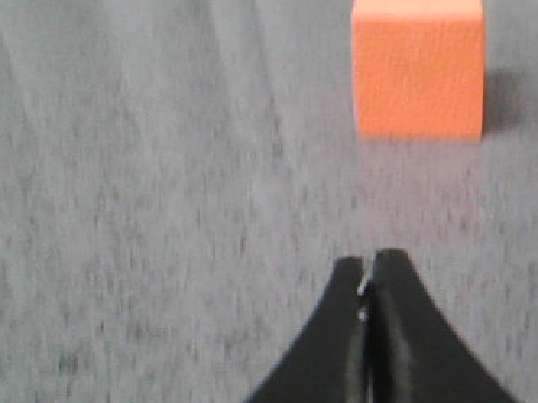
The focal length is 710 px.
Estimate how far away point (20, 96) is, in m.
0.39
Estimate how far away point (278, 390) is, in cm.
7.5
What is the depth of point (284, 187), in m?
0.30
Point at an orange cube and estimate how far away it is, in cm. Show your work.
Pixel: (420, 20)
Endpoints: (353, 55), (485, 55)
Size in pixels = 485 − 353 = 132 px
Physical size ≈ 5.8 cm
Depth = focal length × physical size / size in pixels = 710 × 5.8 / 132 = 31.2 cm
